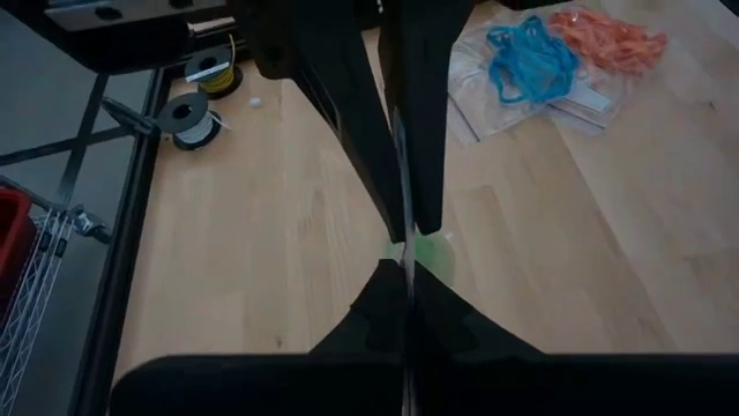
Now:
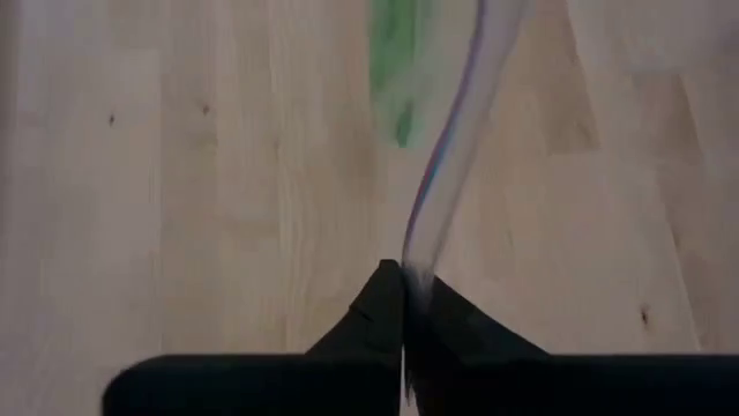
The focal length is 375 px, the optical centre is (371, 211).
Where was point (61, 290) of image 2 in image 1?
out of view
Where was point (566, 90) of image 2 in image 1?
[616, 285]
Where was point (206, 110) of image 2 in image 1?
[279, 343]
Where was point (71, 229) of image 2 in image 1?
out of view
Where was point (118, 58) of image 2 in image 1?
[211, 302]
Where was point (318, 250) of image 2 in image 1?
out of view
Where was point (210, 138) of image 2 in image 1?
hidden
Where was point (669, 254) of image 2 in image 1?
out of view
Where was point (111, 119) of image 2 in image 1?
hidden
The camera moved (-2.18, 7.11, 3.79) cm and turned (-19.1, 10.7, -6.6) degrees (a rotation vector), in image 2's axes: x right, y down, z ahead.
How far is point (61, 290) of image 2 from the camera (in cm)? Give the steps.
In image 1: out of view, so can't triangulate
Depth by eye: about 26.2 cm
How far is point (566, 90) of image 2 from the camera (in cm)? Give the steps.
In image 1: (616, 285)
Lens distortion: small
Corrected for the turn = (616, 285) rotated by (19.1, -10.7, 6.6) degrees = (520, 179)
Shift in y = 179 - 90 = 89 px
Pixels from centre = 179 - 211 = -32 px
Depth = (focal length * move down - pixels from centre * move ahead) / shift = (375 * 7.11 - (-32) * 3.79) / 89 = (2666.25 - (-121.28)) / 89 = 2787.53 / 89 = 31.3 cm
